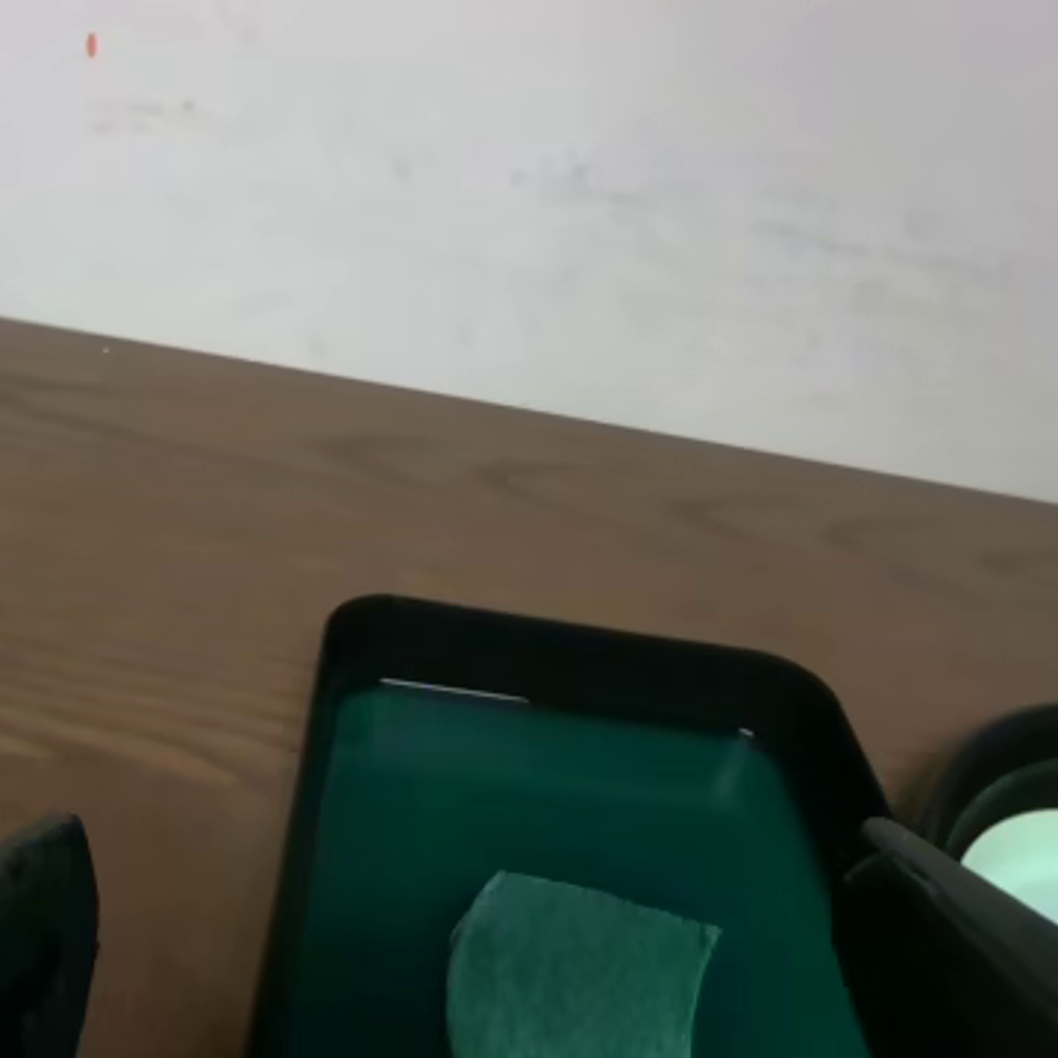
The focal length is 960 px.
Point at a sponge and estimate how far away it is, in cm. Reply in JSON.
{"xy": [586, 965], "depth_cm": 24.3}
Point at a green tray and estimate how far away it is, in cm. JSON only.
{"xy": [548, 780], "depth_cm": 33.6}
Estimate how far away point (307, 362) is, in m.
0.598
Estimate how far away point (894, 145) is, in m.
0.536
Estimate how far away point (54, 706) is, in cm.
32.6
